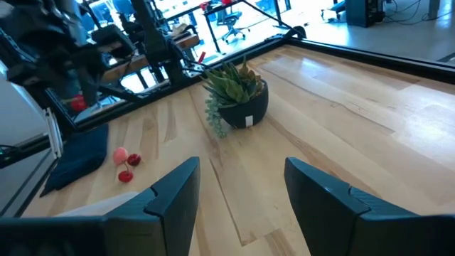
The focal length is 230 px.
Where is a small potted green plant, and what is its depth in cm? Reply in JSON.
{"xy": [237, 102], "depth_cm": 36.9}
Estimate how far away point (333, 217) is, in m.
0.069
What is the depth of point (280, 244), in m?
0.224
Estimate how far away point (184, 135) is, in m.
0.469
